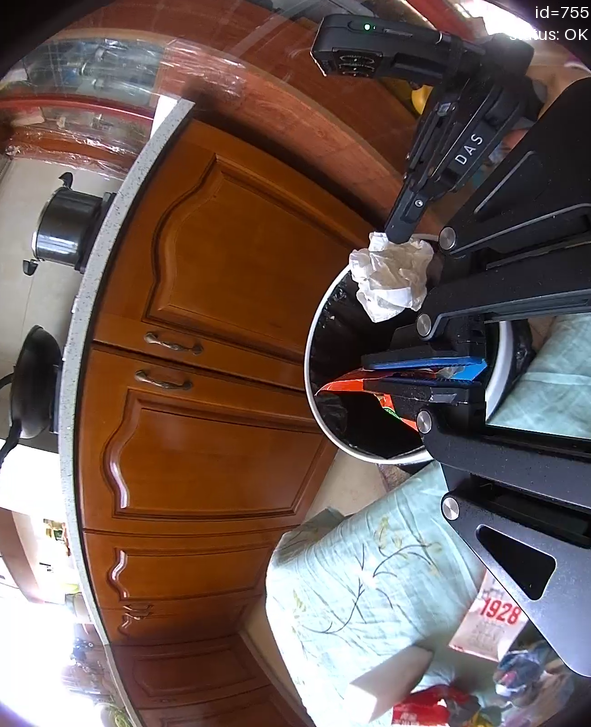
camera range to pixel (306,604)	24 centimeters
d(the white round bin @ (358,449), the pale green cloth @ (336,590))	16 centimeters
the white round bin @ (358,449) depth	22 centimeters
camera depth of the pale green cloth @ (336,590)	22 centimeters
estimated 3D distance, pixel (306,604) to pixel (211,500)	44 centimeters
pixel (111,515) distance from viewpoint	48 centimeters
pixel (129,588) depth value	56 centimeters
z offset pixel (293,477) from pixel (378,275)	58 centimeters
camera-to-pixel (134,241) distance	37 centimeters
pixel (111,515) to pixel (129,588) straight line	35 centimeters
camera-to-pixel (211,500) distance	62 centimeters
